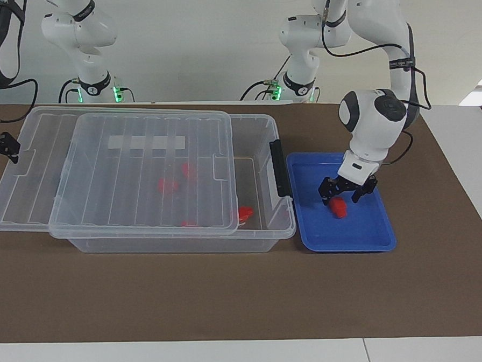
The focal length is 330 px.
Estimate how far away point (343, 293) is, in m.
0.85
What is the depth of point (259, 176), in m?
1.05
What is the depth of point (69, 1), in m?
1.00
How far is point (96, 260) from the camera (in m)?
0.89
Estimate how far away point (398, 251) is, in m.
0.92
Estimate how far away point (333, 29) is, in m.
1.09
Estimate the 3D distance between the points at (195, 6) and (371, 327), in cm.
146.9
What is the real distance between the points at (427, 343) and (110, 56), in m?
1.76
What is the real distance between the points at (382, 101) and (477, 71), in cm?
181.4
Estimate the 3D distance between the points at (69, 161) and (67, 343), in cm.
43.8
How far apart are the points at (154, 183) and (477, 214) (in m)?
0.98
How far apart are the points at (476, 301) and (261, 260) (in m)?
0.56
